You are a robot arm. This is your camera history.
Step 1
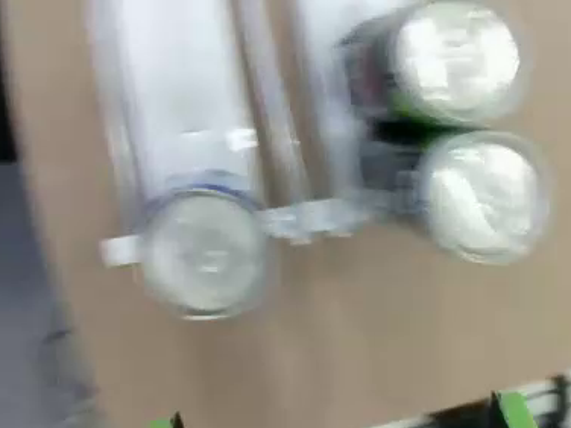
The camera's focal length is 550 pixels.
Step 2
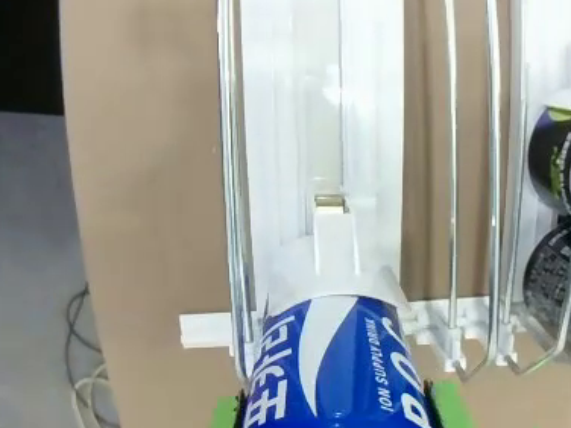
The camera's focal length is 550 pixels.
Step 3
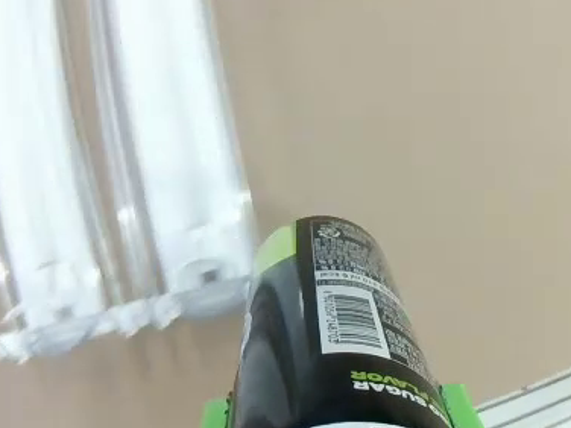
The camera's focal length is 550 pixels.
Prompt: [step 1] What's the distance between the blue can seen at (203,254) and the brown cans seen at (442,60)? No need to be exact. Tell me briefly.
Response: roughly 12 cm

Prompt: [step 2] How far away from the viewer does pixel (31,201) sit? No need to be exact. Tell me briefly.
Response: Somewhere near 116 cm.

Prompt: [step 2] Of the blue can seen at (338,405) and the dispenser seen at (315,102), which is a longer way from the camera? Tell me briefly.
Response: The dispenser is more distant.

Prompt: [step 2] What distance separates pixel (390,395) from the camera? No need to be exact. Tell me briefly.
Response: It's about 12 cm away.

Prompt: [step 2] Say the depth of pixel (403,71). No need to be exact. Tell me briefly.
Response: Its depth is about 22 cm.

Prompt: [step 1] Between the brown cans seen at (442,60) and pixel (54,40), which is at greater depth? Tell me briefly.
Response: Pixel (54,40) is the more distant one.

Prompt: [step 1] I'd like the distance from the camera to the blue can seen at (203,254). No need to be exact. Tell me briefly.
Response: It's 21 cm away.

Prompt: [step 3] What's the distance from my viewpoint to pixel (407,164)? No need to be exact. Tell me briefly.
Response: Approximately 43 cm.

